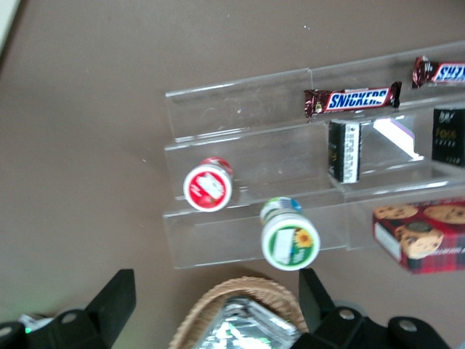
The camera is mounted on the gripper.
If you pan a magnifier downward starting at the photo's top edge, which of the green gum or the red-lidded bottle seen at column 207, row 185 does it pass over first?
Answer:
The red-lidded bottle.
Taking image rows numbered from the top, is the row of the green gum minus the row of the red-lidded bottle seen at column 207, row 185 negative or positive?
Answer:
Positive.
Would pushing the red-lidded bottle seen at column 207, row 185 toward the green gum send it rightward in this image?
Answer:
Yes.
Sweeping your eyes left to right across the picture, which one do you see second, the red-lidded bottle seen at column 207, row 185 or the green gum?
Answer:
The green gum.
